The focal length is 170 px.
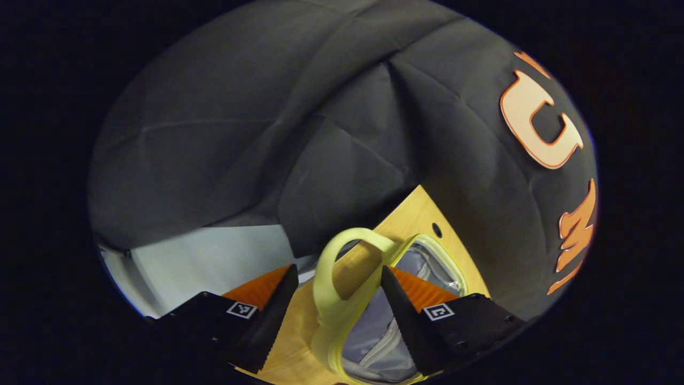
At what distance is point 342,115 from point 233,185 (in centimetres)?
45.7

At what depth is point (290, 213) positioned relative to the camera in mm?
743

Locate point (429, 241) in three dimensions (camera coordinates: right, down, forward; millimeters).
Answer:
(144, 84, 244)

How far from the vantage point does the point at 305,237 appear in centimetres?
79.4

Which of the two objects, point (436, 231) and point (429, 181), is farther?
point (429, 181)

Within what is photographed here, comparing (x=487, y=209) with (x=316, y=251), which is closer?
(x=487, y=209)

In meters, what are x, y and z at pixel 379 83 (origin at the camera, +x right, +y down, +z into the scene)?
(0.122, -0.415, 0.433)

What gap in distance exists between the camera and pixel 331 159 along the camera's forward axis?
0.61 m

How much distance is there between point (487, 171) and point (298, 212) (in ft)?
2.43

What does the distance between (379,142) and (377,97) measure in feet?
0.59

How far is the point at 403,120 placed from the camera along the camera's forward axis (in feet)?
1.61

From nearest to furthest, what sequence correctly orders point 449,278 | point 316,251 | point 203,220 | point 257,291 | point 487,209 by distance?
point 257,291 < point 449,278 < point 487,209 < point 203,220 < point 316,251

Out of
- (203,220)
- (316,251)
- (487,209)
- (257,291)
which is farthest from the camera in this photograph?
(316,251)

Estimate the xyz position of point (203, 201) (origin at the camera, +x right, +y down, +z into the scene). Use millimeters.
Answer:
(-491, 24, 466)

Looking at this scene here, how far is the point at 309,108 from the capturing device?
0.43 meters

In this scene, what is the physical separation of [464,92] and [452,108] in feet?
0.27

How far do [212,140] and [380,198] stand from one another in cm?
60.4

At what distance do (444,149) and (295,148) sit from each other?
0.50m

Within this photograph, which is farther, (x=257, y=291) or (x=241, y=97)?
(x=241, y=97)

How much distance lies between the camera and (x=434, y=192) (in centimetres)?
55.0

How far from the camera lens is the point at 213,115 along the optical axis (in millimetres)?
254

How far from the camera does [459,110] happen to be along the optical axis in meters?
0.36

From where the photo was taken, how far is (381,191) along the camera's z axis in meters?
0.65
